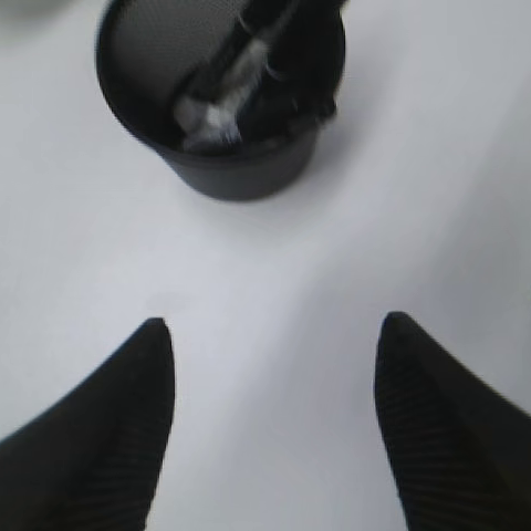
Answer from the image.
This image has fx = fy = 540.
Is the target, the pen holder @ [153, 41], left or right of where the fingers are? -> Left
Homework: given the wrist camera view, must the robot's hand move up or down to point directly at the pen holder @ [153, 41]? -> Up
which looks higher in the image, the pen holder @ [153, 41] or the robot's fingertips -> The pen holder @ [153, 41]
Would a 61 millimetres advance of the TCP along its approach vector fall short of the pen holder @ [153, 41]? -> Yes
